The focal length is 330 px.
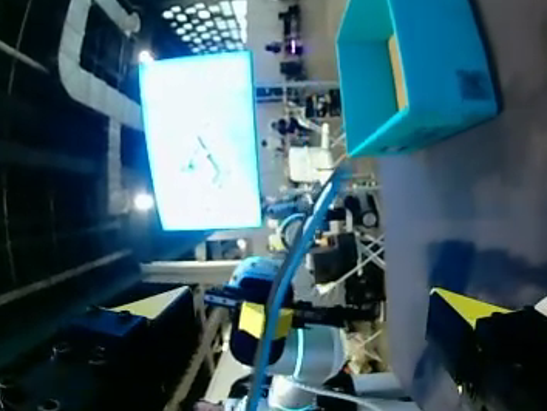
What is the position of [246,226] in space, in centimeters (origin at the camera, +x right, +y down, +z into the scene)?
(-16.2, 12.5, 194.7)

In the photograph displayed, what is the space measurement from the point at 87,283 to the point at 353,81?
6099 millimetres

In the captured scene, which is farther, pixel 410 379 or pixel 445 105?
pixel 410 379

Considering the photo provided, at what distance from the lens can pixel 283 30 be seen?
643.6 centimetres

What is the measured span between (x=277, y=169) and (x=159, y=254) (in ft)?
11.85

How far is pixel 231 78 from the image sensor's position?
1.59 metres

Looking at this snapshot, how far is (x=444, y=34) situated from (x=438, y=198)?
322mm

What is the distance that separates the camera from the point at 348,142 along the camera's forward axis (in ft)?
2.31

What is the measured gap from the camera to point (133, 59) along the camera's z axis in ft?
20.40

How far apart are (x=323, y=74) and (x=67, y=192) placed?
487.1 cm

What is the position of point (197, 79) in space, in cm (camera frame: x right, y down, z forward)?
(-41.6, -65.0, 159.4)

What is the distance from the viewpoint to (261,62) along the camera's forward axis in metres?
6.67

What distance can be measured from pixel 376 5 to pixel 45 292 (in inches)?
223.52

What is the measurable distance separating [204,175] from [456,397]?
5.364ft

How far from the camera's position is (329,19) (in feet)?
14.93

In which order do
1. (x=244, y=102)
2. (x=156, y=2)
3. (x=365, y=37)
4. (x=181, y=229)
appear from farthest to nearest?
(x=156, y=2), (x=181, y=229), (x=244, y=102), (x=365, y=37)

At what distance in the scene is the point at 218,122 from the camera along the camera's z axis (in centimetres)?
170.3

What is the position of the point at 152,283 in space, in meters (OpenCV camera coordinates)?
(-2.808, 1.816, 7.012)

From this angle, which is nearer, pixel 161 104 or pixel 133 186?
pixel 161 104

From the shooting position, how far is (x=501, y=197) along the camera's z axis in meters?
0.36

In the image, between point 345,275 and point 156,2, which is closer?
point 345,275

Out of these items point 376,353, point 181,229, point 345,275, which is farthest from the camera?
point 376,353

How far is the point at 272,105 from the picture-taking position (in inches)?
238.41
